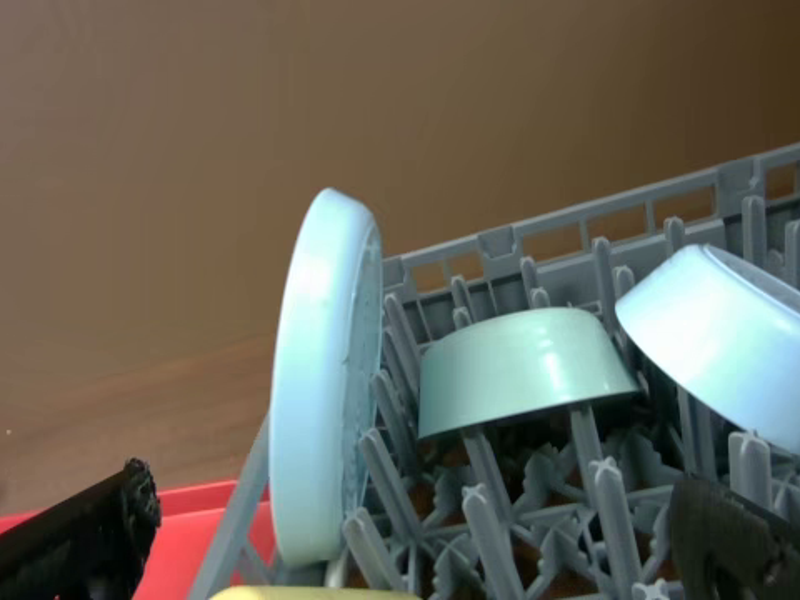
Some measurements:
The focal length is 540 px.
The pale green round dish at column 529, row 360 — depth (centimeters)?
25.5

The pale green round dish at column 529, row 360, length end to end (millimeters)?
100

